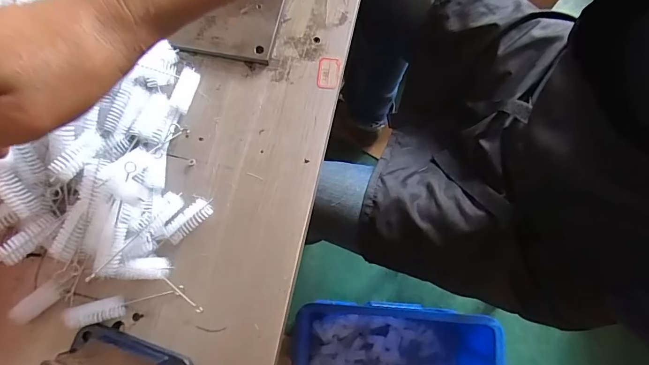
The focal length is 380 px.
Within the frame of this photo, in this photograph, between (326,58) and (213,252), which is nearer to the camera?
(213,252)

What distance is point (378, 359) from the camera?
0.929 meters

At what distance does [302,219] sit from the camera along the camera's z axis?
0.383m

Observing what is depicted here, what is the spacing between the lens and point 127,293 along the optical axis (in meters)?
0.364

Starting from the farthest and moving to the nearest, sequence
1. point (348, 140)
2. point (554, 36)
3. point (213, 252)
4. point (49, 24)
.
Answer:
point (348, 140) → point (554, 36) → point (213, 252) → point (49, 24)

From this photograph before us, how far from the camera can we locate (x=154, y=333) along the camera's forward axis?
36.0cm

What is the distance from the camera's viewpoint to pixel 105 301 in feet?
1.172

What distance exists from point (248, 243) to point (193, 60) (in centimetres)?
21.9

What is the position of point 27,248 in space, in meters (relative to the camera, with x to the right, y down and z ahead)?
(-0.267, 0.060, 0.338)

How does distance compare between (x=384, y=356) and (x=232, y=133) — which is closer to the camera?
(x=232, y=133)

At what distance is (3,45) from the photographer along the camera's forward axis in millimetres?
168

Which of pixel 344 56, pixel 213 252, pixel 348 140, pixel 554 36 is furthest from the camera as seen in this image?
pixel 348 140

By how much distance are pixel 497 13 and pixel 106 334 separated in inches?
25.20

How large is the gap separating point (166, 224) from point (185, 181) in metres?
0.048

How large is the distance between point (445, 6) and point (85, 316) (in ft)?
2.018

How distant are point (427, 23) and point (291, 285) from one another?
0.457 metres

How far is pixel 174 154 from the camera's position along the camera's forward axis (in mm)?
408

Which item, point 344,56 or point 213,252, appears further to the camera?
point 344,56

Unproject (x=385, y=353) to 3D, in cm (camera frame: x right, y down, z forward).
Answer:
(15.2, 42.8, 93.8)

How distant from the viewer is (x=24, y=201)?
340 millimetres

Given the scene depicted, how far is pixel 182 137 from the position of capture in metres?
0.412

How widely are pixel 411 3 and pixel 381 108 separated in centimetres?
36.8

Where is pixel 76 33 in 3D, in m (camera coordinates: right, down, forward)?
(-0.121, -0.073, 0.183)
